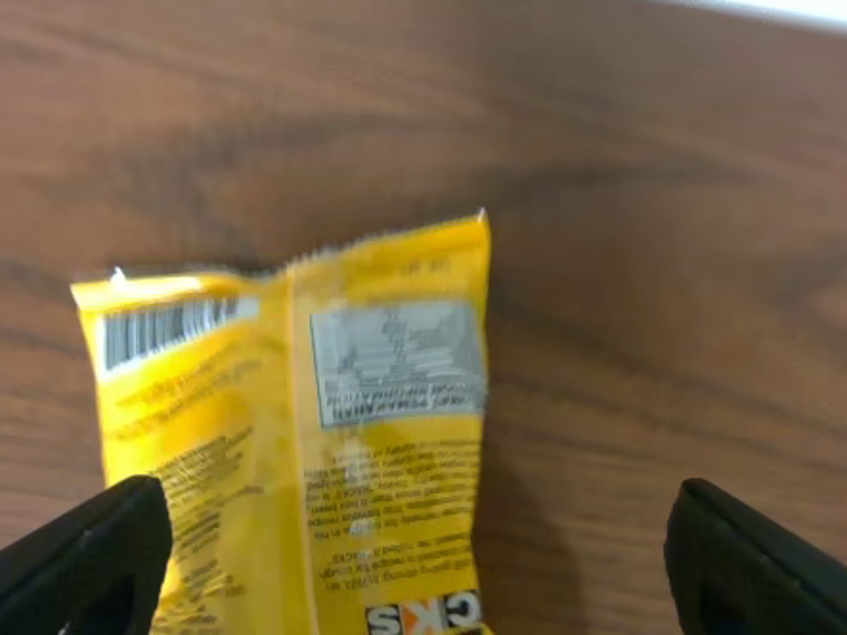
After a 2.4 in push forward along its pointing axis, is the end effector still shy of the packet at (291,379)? Nope.
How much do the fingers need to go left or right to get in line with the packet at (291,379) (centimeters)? 2.6 cm left.
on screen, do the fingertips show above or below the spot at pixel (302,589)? Above.
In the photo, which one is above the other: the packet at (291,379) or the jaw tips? The packet at (291,379).
